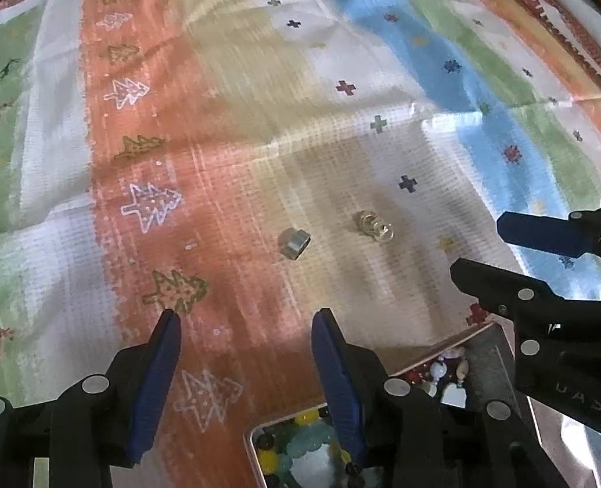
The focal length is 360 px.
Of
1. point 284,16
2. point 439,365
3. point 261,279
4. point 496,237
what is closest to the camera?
point 439,365

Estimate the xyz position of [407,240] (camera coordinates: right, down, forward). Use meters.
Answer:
(0.078, -0.002, 0.253)

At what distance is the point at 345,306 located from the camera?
229mm

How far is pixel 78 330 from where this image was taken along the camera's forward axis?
0.613 ft

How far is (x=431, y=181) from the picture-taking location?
0.902 feet

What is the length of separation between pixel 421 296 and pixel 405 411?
17.6 centimetres

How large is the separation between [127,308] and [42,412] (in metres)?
0.144

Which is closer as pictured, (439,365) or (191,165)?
(439,365)

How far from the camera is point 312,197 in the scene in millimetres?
256

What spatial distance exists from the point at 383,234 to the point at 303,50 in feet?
0.663

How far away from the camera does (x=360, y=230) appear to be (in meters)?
0.251

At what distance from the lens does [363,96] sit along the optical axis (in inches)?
11.99

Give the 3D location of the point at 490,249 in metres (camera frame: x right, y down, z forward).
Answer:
(0.149, 0.006, 0.251)

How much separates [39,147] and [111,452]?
0.284m

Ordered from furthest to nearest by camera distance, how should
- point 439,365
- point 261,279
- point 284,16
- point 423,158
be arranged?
1. point 284,16
2. point 423,158
3. point 261,279
4. point 439,365

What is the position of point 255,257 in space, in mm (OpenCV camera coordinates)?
(-30, 9, 233)

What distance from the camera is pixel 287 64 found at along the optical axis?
30.7cm

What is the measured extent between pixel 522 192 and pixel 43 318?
0.407 m

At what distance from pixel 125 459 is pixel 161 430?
13.1 centimetres

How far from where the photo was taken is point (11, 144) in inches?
9.11

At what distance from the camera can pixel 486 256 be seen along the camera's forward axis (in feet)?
0.813

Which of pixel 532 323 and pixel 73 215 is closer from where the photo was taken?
pixel 532 323

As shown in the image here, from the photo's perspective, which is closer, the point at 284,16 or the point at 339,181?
the point at 339,181
